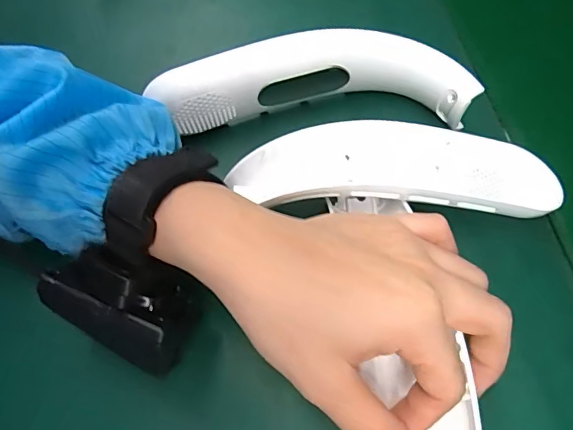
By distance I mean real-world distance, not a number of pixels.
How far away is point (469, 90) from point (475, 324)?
14.3 centimetres

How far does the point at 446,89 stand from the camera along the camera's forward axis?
278 millimetres

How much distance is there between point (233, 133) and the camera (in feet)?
1.07

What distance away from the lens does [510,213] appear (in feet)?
0.85

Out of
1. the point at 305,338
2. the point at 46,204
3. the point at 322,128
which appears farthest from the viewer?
the point at 322,128

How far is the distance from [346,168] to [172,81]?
0.11 metres

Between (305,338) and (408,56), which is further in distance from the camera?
(408,56)

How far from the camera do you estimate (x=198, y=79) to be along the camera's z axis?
0.893 feet

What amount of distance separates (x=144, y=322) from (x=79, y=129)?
3.47 inches

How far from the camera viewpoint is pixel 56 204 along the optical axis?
20.7 centimetres

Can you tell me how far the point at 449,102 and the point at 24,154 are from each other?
0.758 ft

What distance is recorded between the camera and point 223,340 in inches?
10.73

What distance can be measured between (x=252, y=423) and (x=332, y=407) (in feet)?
0.33

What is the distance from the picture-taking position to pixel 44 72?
21.7cm

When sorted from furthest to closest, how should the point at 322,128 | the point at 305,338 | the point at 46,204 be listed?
the point at 322,128 > the point at 46,204 > the point at 305,338

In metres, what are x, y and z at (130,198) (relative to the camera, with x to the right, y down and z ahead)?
(-0.064, -0.007, 0.195)

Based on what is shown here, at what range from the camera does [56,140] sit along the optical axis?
7.80 inches

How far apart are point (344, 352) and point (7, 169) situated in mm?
154

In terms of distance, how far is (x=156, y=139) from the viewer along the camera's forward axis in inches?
9.22

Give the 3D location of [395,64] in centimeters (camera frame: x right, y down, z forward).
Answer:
(6.6, -9.1, 27.9)

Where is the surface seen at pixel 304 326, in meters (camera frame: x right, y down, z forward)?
(0.007, 0.042, 0.178)

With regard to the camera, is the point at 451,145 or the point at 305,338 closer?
the point at 305,338

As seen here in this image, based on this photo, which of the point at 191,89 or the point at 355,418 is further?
the point at 191,89
